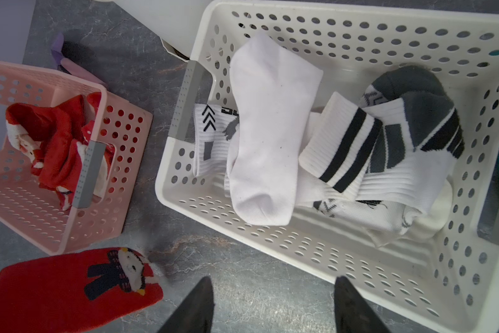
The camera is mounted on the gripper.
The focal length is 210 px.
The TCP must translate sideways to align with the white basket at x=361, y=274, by 0.076 m to the right.
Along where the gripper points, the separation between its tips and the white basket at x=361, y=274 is 0.065 m.
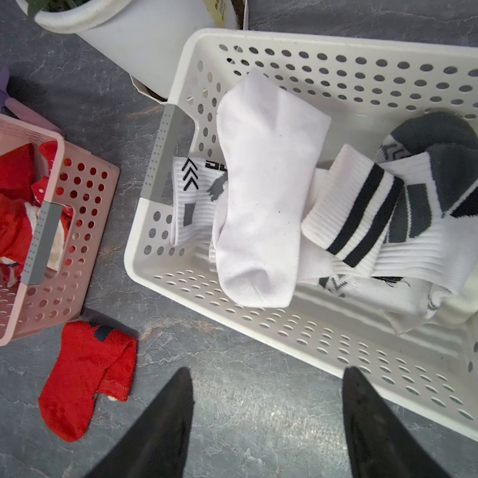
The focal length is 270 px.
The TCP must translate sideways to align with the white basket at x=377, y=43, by 0.074 m to the right.
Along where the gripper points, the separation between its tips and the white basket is 0.153 m.
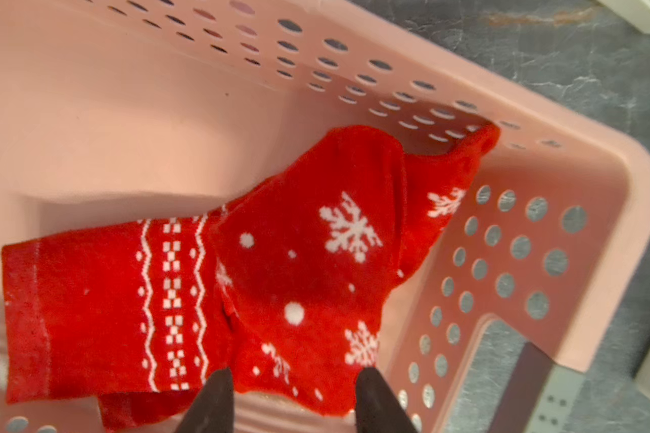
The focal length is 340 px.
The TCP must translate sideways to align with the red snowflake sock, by 0.006 m to the left.
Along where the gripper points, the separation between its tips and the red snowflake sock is 0.039 m.
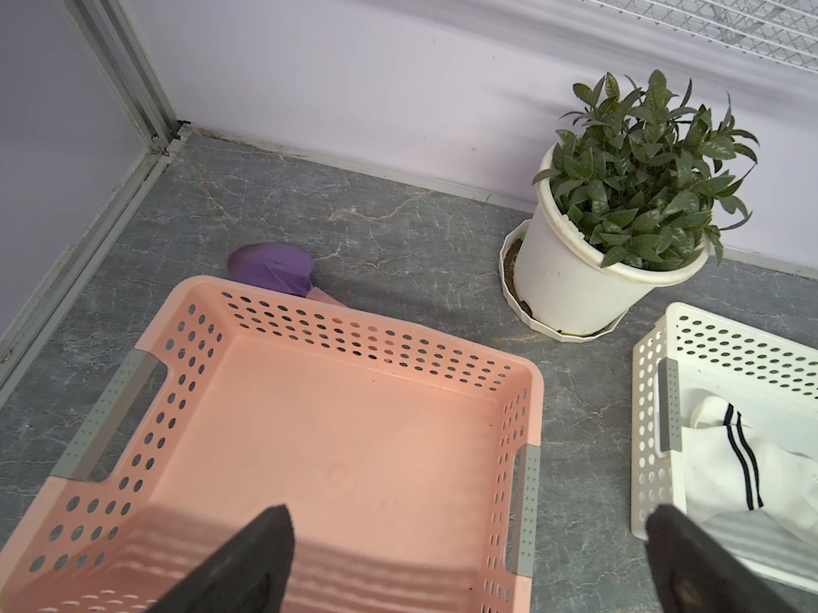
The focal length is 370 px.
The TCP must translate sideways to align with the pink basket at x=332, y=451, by 0.115 m to the left.
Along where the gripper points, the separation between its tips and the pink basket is 0.178 m.
